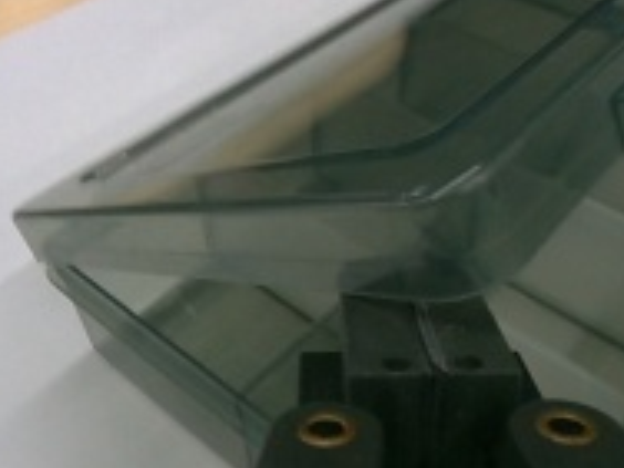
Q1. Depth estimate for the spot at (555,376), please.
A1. It's about 0.188 metres away.

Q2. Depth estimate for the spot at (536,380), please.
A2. It's about 0.188 metres away.

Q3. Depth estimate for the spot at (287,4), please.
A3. It's about 0.337 metres away.

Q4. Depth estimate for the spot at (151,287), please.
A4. It's about 0.204 metres away.

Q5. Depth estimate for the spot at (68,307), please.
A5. It's about 0.210 metres away.

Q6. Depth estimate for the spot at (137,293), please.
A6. It's about 0.199 metres away.

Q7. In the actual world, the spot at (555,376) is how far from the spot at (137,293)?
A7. It comes to 0.116 metres.

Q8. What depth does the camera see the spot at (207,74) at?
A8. Looks like 0.295 metres.

